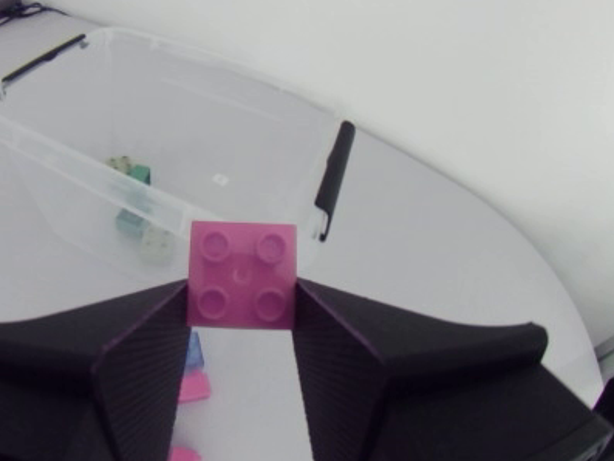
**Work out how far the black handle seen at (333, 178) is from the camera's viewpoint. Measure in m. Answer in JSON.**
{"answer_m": 0.227}

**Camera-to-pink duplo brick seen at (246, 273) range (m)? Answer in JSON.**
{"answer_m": 0.099}

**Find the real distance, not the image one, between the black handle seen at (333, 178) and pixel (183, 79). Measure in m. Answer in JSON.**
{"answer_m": 0.199}

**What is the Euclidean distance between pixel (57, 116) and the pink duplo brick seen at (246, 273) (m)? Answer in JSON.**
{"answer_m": 0.310}

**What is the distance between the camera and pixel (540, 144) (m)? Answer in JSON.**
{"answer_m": 0.505}

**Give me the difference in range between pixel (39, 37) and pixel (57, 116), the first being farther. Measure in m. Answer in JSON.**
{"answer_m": 0.262}

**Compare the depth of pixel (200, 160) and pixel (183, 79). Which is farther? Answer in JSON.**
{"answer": "pixel (200, 160)"}

